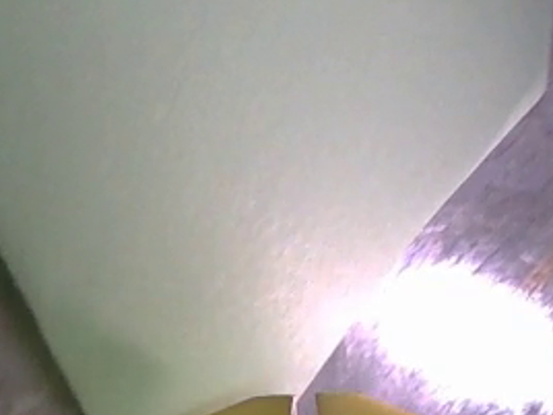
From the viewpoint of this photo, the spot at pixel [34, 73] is 6.1cm away.
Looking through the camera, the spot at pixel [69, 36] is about 6.2cm away.
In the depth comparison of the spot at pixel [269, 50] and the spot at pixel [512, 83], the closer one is the spot at pixel [269, 50].
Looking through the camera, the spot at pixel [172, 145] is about 7.7cm away.
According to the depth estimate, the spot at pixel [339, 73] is 9.3cm from the camera.
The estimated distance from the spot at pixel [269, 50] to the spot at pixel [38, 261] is 3.1cm.
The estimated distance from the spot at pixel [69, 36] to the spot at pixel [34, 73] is 0.4cm.
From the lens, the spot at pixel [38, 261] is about 7.0cm away.
